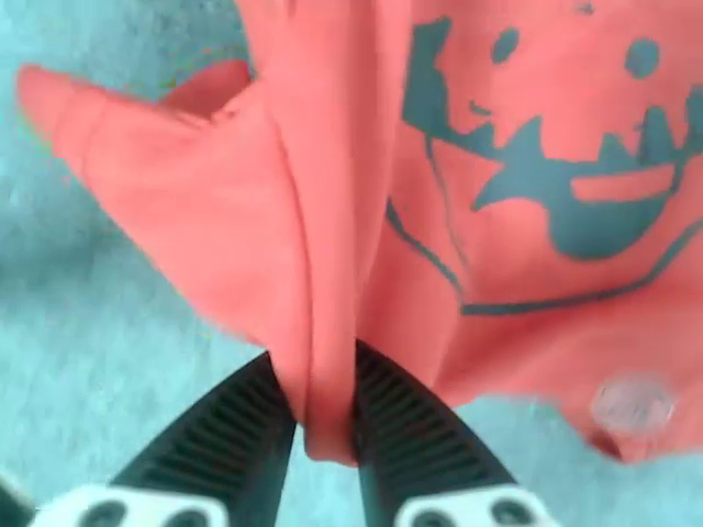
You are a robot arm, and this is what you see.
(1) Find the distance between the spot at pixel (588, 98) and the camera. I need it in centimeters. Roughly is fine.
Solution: 15 centimeters
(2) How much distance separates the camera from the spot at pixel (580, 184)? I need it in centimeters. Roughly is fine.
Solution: 17 centimeters
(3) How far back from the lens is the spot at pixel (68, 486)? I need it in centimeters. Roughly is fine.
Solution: 23 centimeters
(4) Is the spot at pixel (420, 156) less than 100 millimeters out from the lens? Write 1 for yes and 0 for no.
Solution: 0
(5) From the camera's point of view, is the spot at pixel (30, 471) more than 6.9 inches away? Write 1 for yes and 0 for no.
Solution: 1
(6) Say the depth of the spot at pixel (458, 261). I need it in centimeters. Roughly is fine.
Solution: 17 centimeters
